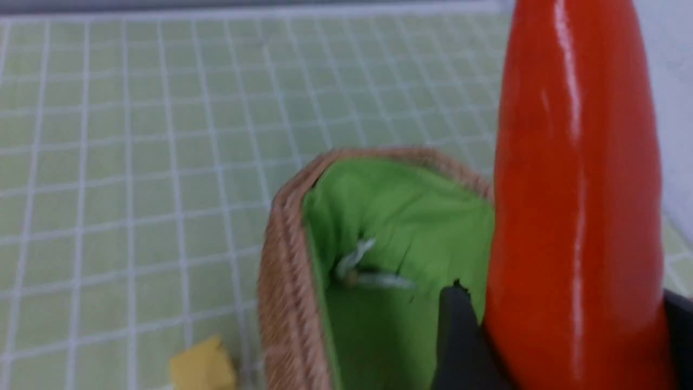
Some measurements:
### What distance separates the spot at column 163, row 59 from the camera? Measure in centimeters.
58.2

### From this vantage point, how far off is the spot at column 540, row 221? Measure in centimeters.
8.1

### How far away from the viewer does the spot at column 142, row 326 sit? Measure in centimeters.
39.2

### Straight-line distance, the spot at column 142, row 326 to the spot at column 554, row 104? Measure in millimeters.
389

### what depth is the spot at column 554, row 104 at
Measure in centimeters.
7.9

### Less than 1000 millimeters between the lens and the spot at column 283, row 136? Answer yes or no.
yes

